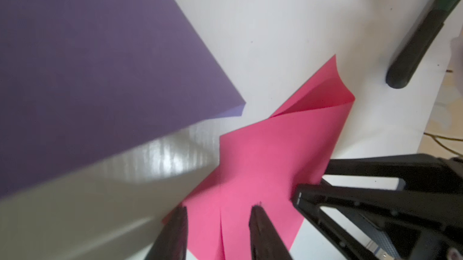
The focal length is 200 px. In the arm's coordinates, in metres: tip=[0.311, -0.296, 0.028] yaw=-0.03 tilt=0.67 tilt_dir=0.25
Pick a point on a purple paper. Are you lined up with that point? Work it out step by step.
Purple paper: pixel (74, 66)
Where the gripper would land if lowered straight down: (204, 200)
Gap right in the picture: about -0.044 m
Gap up in the picture: about 0.068 m
Picture right, in the arm's axes = (cos(yaw), sin(yaw)) = (cos(-0.03), sin(-0.03)) = (1.000, -0.030)
Picture up, in the arm's axes = (-sin(yaw), cos(yaw)) = (0.030, 1.000)
Move = gap right * picture right + gap up * picture up = -0.044 * (1.000, -0.030) + 0.068 * (0.030, 1.000) = (-0.042, 0.069) m
Target = tip + move = (0.311, -0.296) + (-0.042, 0.069) = (0.269, -0.227) m
Length of the move = sqrt((-0.042)^2 + 0.069^2) = 0.081 m
Lined up (within 0.02 m)? 0.081 >= 0.02, so no
